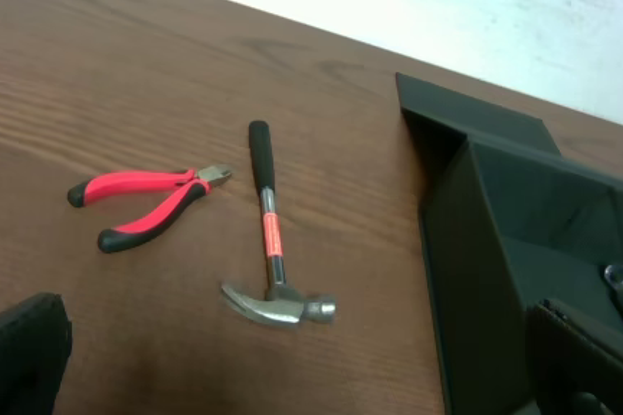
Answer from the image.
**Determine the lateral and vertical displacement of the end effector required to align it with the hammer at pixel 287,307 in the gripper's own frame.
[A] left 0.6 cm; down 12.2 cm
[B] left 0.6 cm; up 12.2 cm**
A

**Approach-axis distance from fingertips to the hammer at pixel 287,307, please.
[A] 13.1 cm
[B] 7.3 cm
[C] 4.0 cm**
A

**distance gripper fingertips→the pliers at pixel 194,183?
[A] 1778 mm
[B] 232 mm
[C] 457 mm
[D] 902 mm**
B

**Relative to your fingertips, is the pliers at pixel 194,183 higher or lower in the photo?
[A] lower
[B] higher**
B

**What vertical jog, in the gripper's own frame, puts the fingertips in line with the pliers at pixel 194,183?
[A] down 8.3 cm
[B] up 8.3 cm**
A

